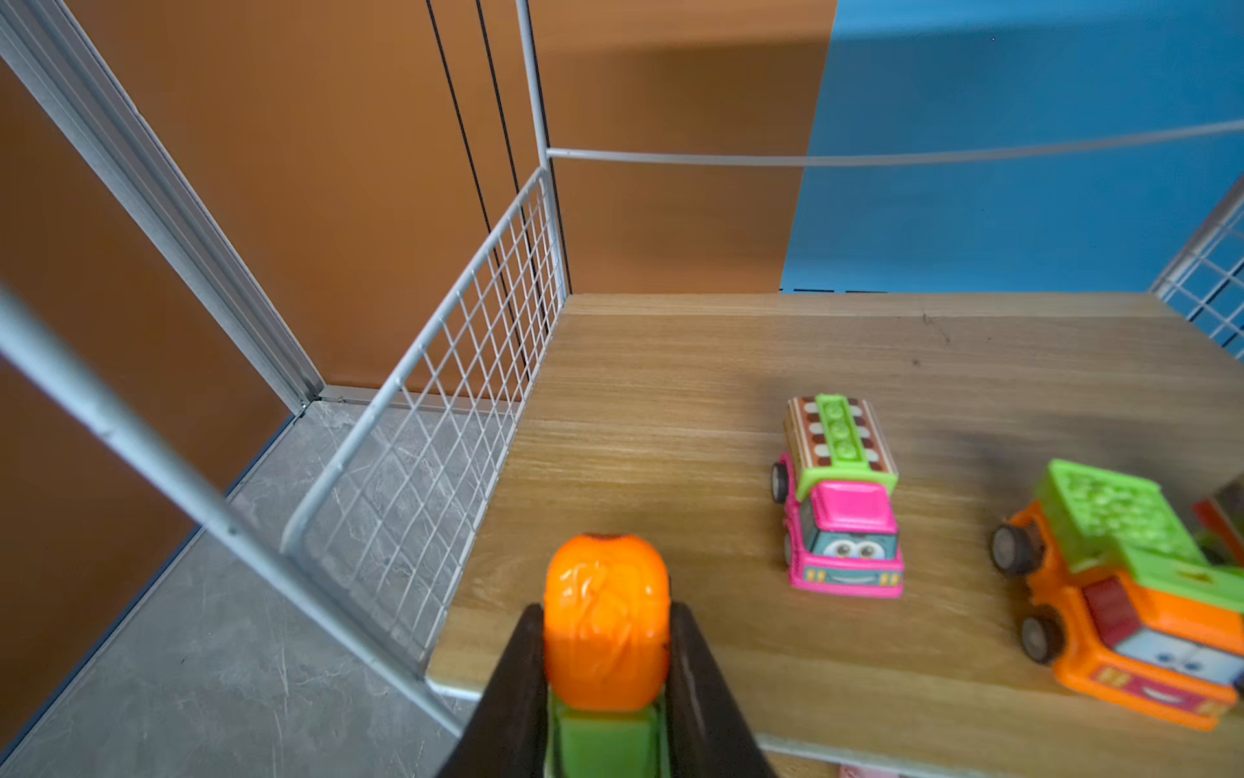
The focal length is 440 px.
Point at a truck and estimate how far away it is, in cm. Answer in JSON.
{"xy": [836, 476], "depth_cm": 12.5}
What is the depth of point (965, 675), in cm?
11.4
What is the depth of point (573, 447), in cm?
18.2
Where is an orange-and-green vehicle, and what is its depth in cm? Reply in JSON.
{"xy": [1112, 533], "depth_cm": 10.5}
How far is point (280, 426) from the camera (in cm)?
60.0
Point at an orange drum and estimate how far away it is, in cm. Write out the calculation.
Location: (606, 587)
Edges: (544, 622), (669, 624)
Apparent size = √((669 - 544)² + (624 - 622)²) = 125 px
Physical size ≈ 2.4 cm
Depth = focal length × physical size / apparent size = 440 × 2.4 / 125 = 8.4 cm
